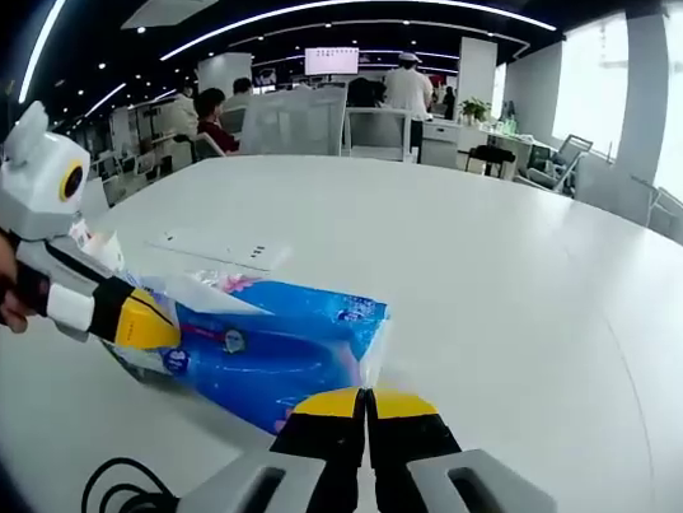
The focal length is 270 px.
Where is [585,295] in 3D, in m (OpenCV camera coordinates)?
(0.367, 0.055, 0.278)

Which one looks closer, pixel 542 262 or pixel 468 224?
pixel 542 262

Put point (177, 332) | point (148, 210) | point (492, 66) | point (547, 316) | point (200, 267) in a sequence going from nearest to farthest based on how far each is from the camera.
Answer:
point (177, 332) < point (547, 316) < point (200, 267) < point (148, 210) < point (492, 66)

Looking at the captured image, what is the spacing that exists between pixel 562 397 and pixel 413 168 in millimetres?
717

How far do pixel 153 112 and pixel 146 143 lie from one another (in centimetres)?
57.8

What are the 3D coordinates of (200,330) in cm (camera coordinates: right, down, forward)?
(-9.6, 4.8, 15.9)

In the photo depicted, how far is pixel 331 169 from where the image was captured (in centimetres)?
73.1

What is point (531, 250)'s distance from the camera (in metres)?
0.379

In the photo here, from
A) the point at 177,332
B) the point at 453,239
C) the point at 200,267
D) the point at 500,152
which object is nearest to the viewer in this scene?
the point at 177,332

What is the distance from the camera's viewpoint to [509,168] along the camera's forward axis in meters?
2.248

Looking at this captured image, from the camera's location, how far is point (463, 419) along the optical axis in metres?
0.169

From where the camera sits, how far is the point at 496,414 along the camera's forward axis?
167mm

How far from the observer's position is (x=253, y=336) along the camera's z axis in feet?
0.494

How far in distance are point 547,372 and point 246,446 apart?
0.281 m

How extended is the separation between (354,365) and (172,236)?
1.462ft

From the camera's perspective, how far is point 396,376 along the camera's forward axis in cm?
20.9

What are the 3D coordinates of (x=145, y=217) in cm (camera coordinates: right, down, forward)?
(-48.0, -10.1, 52.6)

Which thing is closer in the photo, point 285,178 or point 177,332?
point 177,332

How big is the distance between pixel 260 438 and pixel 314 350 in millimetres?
98

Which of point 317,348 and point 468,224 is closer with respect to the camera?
point 317,348

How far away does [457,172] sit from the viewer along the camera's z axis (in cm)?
76.5

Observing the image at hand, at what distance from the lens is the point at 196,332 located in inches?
6.28

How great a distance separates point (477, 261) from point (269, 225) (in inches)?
13.20
